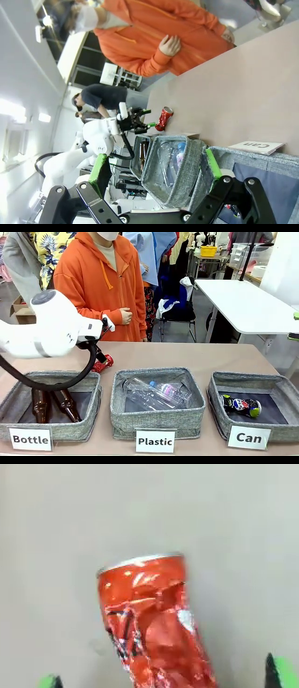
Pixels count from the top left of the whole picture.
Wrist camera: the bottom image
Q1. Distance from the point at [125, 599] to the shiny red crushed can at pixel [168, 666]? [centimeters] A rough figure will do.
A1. The distance is about 4 centimeters.

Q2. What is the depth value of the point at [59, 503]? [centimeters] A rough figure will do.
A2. Maybe 26 centimeters.

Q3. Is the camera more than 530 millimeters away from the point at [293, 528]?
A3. Nope.

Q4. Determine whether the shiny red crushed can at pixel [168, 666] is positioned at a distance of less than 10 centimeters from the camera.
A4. Nope.

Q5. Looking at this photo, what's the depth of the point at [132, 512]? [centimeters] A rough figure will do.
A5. 25 centimeters or so.

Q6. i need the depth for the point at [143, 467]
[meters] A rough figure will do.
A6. The depth is 0.25 meters.

